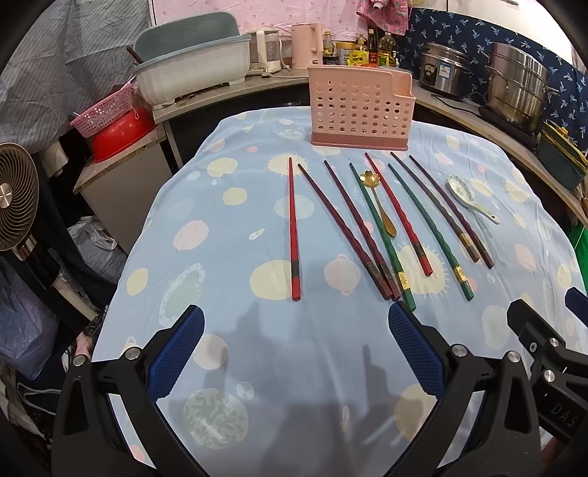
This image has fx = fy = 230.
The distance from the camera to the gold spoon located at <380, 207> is 268mm.
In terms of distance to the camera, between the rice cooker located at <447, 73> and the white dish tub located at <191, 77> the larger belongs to the rice cooker.
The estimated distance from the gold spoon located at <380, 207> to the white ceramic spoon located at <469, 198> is 158mm.
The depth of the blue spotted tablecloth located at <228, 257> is 227mm.
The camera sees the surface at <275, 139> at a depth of 404mm.
